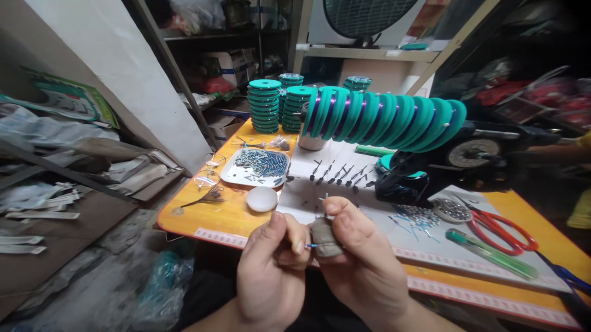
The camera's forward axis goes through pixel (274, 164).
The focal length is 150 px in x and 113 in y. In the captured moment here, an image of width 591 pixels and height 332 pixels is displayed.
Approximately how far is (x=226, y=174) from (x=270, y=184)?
0.10 metres

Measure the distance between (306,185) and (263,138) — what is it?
0.777 ft

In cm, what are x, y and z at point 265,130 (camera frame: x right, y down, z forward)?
(-2.6, -13.8, 44.7)

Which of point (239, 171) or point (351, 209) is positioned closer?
point (351, 209)

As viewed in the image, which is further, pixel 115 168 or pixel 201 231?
pixel 115 168

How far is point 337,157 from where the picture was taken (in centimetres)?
36.8

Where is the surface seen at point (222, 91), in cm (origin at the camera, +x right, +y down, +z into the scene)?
(-36.1, -67.8, 102.4)

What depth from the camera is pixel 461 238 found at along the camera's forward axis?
0.22 meters

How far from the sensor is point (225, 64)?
3.452ft

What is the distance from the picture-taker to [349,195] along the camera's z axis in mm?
278

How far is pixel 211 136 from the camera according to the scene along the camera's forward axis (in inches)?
43.09

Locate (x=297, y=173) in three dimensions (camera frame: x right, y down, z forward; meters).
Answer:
(0.051, 0.024, 0.312)

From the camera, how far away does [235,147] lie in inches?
15.54

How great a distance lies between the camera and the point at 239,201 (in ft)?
0.91

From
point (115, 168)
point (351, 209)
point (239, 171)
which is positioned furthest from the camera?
point (115, 168)

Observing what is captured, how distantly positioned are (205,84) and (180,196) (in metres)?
1.19

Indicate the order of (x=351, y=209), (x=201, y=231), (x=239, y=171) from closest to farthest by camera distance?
(x=351, y=209), (x=201, y=231), (x=239, y=171)

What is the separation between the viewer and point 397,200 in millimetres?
268

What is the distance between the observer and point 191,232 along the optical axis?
0.778ft

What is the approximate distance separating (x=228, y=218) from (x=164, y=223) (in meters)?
0.10

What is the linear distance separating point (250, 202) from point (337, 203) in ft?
0.54

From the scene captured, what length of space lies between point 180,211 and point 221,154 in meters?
0.19

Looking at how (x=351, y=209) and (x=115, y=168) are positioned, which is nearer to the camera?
(x=351, y=209)
